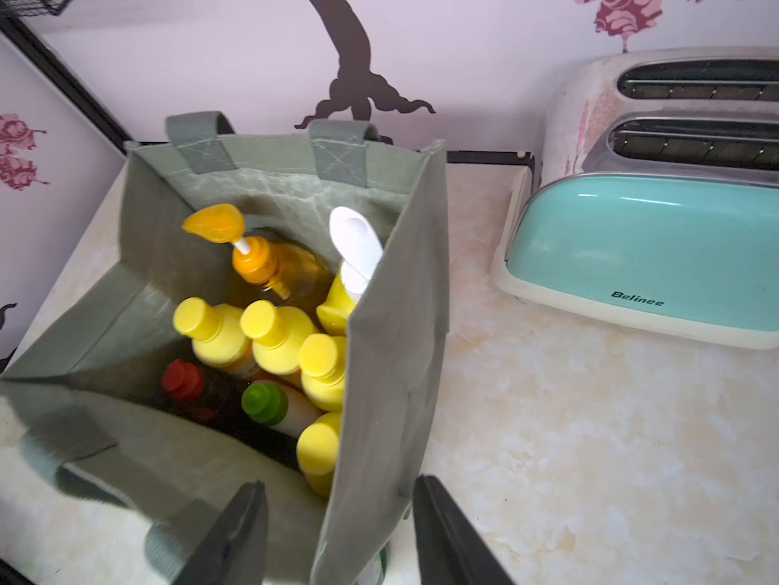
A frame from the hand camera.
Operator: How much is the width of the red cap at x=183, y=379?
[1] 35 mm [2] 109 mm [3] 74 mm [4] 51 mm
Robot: [1]
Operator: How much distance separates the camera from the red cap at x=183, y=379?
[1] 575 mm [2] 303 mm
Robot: [2]
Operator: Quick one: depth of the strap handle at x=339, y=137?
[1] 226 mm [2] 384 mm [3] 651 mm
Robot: [1]
